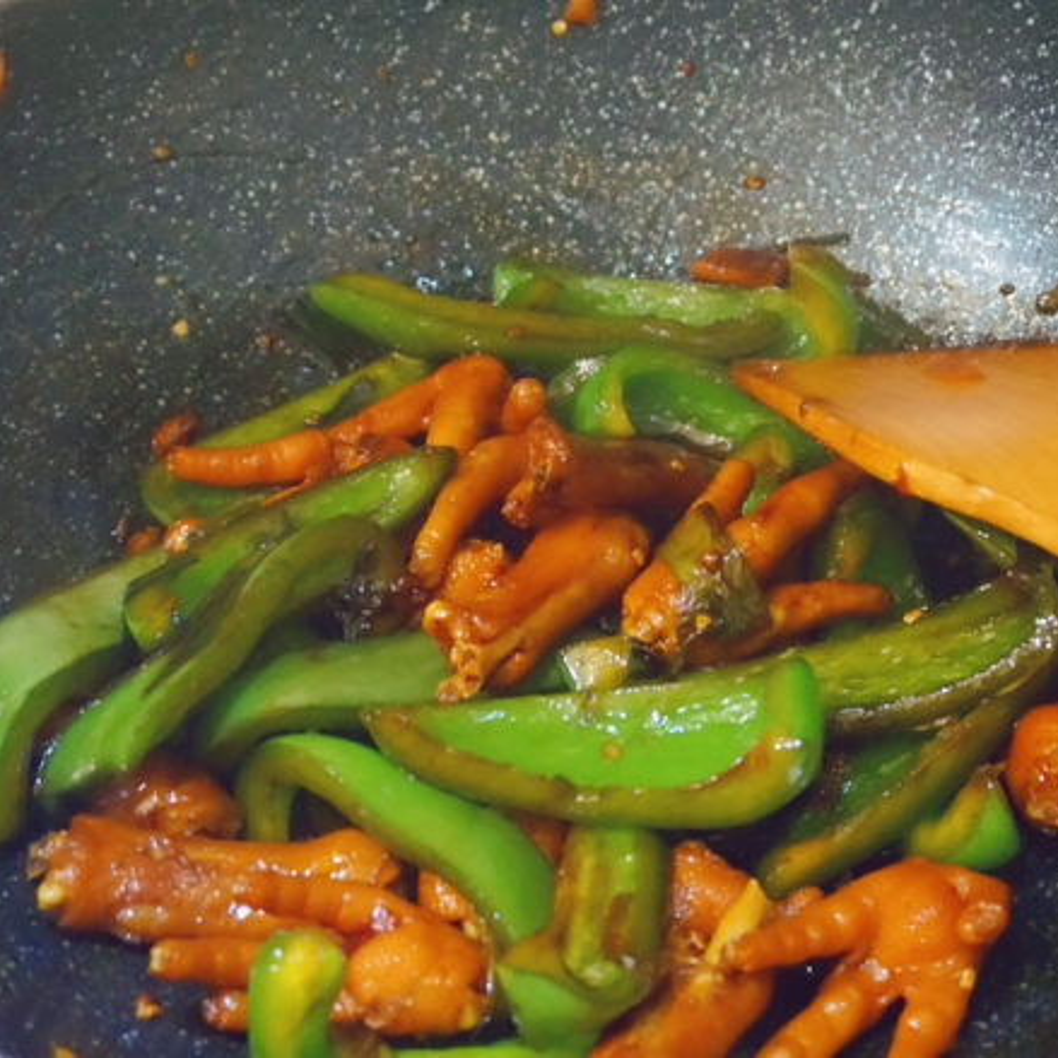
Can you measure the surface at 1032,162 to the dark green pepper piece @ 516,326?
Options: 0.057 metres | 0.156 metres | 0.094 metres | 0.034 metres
0.094 metres
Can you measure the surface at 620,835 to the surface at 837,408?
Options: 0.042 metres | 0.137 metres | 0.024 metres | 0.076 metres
0.076 metres
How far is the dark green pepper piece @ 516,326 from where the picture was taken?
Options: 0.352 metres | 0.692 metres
0.352 metres
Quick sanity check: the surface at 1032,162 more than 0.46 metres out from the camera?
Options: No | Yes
No
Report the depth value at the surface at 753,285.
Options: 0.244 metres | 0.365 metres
0.365 metres
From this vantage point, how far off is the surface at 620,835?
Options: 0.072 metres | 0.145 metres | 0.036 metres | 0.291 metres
0.291 metres
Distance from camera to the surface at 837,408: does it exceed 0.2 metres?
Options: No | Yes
Yes
